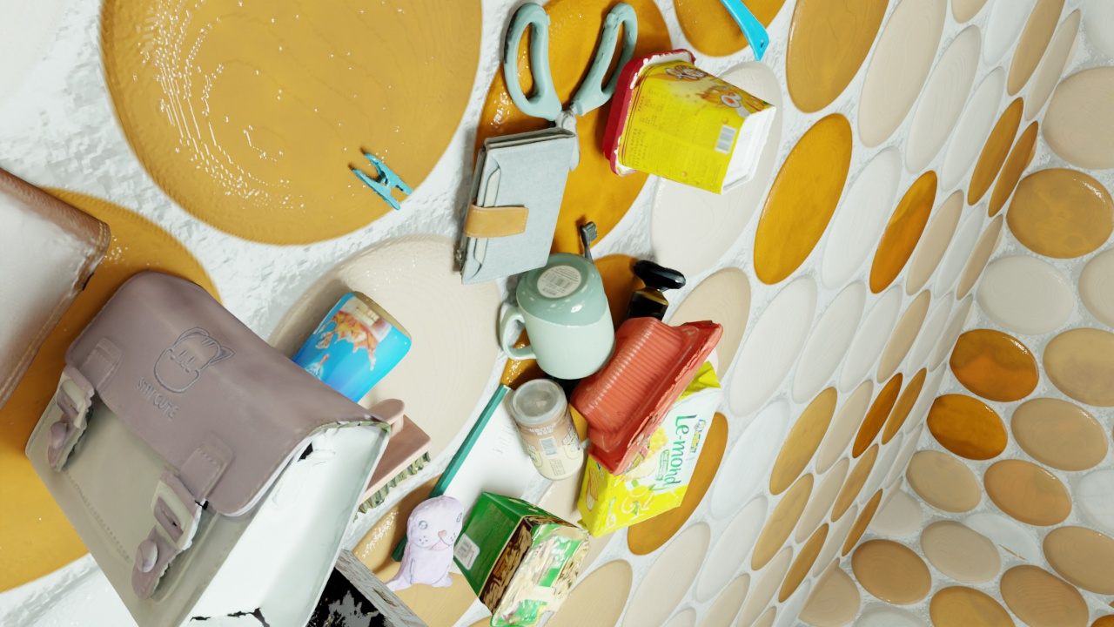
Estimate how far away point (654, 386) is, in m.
0.794
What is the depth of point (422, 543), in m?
0.772
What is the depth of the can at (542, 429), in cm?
85.0
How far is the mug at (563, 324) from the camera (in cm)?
77.5
